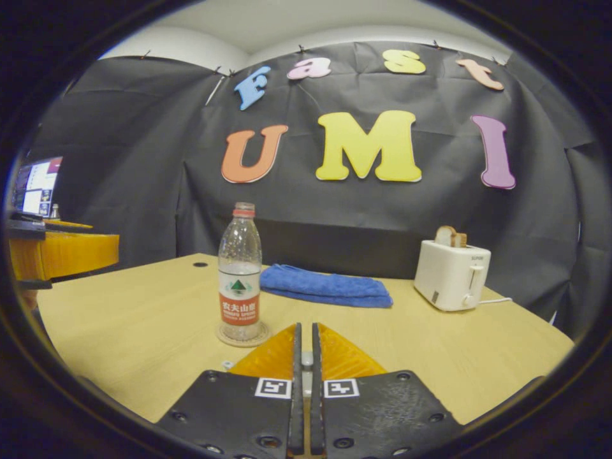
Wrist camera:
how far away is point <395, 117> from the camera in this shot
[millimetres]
580 millimetres
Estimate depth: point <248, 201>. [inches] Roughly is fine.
31 inches
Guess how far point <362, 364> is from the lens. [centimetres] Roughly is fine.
8 centimetres
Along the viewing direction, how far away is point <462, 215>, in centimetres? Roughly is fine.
49 centimetres
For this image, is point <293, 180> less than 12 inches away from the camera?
No
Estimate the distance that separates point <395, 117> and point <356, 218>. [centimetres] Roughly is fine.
45 centimetres
